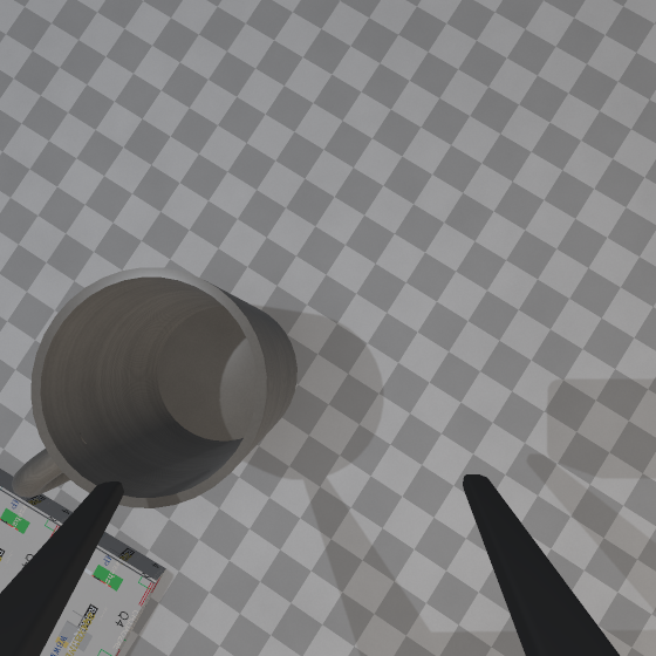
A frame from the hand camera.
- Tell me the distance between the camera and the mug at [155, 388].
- about 20.3 centimetres
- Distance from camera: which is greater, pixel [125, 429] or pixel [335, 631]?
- pixel [335, 631]
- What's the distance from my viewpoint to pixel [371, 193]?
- about 21.4 centimetres
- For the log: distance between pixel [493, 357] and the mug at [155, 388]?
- about 16.6 centimetres
